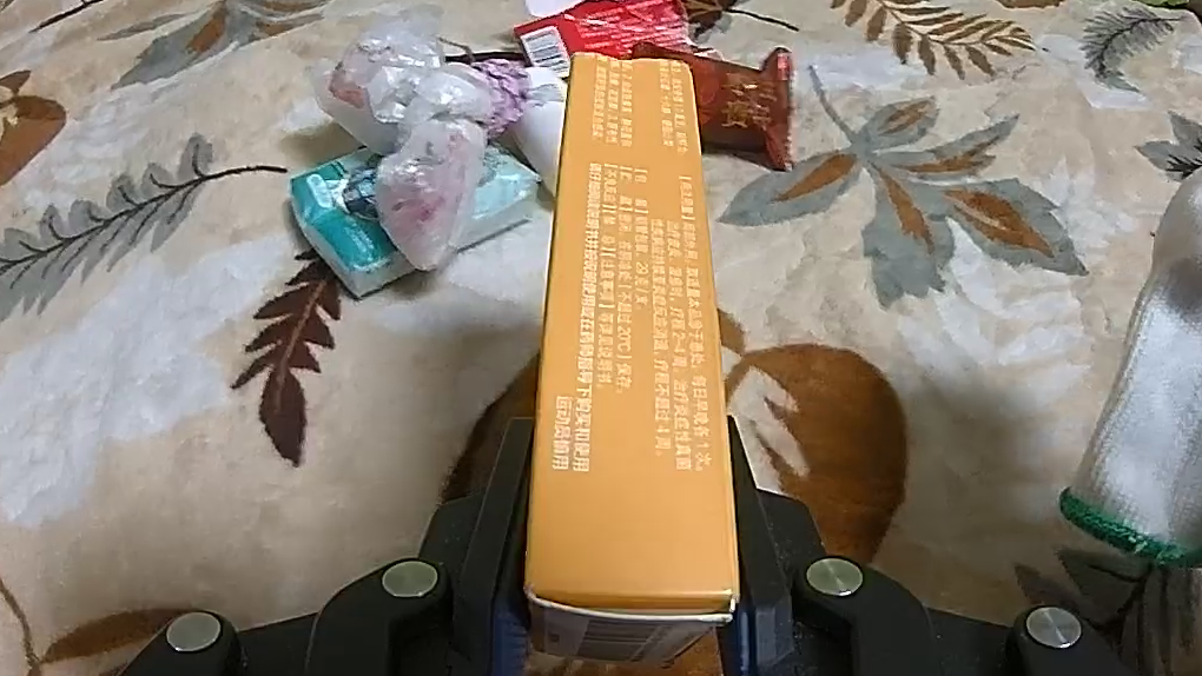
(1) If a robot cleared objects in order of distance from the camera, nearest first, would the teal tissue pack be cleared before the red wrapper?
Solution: Yes.
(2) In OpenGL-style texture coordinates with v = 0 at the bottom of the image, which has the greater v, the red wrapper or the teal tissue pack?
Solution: The red wrapper.
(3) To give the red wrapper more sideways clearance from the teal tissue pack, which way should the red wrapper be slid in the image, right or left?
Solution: Right.
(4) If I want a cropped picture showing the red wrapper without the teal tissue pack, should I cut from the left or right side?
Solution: Left.
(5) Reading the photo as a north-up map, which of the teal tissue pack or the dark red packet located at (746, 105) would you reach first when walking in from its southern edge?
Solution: The teal tissue pack.
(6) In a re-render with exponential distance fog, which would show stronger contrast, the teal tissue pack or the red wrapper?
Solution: The teal tissue pack.
